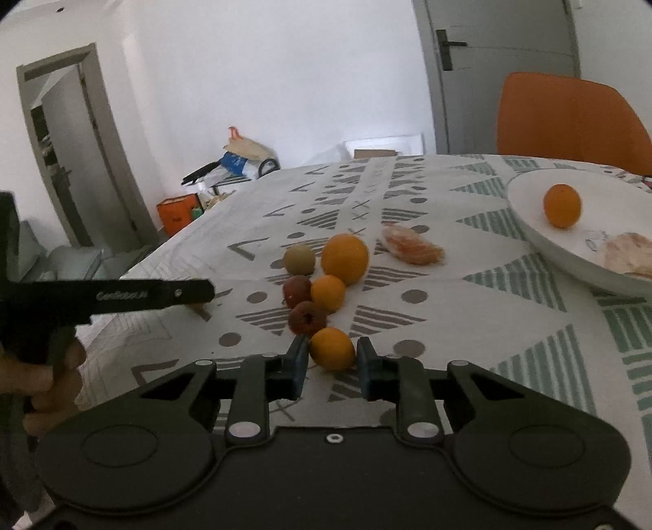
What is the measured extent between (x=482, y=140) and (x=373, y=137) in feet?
2.01

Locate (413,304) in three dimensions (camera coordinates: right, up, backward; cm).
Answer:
(5.3, -2.3, -20.1)

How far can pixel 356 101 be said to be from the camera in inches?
59.64

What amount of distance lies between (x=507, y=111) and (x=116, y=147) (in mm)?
2748

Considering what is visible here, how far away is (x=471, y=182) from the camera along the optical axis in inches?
13.48

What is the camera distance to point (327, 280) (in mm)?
209

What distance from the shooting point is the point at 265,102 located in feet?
5.48

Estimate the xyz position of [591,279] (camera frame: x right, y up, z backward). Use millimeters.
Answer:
(169, -7, -147)

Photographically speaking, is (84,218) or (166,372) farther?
(84,218)

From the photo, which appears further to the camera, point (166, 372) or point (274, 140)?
point (274, 140)

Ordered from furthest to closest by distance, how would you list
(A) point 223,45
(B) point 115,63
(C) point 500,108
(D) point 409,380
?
(B) point 115,63 > (A) point 223,45 > (C) point 500,108 > (D) point 409,380

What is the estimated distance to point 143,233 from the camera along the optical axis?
2.42 m

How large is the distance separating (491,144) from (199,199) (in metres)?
1.94

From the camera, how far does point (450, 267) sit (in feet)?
0.73

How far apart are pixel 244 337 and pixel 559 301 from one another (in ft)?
0.73

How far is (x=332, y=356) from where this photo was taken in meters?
0.13

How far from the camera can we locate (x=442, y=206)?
298 mm

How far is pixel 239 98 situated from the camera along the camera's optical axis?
5.566 feet

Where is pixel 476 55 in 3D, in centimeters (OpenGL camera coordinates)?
(71.5, 108.6, -113.8)

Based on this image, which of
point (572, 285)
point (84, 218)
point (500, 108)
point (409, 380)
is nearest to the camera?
point (409, 380)

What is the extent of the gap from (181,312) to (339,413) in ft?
0.58

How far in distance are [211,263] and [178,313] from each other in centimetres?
7.7
